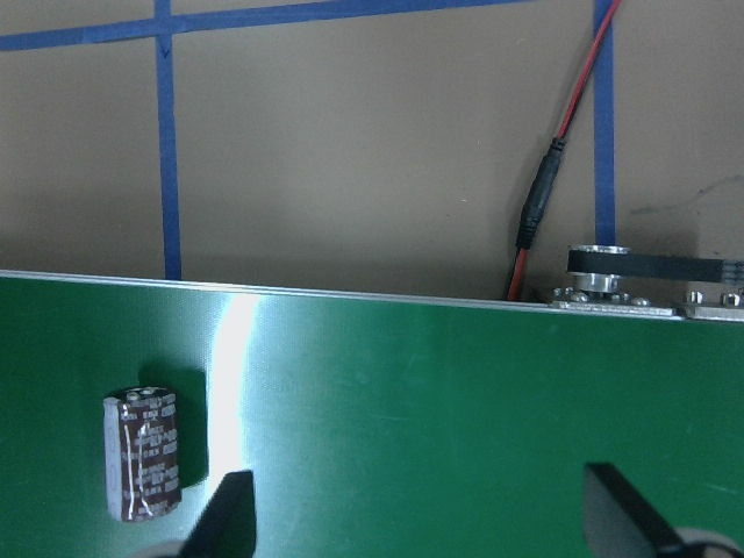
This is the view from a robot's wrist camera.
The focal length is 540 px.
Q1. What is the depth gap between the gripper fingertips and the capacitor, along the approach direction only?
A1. Roughly 77 mm ahead of the tips.

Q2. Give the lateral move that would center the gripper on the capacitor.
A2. 116 mm left.

